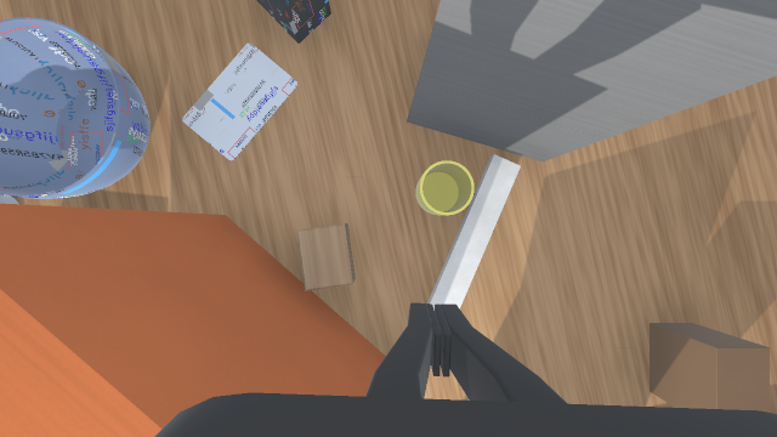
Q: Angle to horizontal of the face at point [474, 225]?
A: Around 0 degrees.
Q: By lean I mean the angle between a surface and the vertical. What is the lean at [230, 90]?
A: Around 90 degrees.
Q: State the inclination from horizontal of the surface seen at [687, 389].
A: Around 90 degrees.
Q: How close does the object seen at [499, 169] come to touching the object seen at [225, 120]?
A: Around 17.2 cm.
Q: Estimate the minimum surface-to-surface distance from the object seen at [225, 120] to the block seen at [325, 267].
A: Around 8.2 cm.
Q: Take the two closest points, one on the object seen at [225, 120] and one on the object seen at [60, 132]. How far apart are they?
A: Around 2.3 cm.
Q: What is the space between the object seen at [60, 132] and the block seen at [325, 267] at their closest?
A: Around 12.4 cm.
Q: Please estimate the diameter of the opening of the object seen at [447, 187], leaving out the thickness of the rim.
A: Around 3.6 cm.
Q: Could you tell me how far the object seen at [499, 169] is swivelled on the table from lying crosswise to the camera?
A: Around 66 degrees.
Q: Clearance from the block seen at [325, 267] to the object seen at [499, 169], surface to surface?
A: Around 6.3 cm.
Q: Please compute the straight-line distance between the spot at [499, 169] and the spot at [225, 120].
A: Around 22.9 cm.
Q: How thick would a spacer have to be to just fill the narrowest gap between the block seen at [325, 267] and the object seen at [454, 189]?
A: Around 6.0 cm.
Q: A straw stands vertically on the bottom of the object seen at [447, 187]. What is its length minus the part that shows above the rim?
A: Around 3.6 cm.
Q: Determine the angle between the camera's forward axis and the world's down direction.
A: Around 2 degrees.
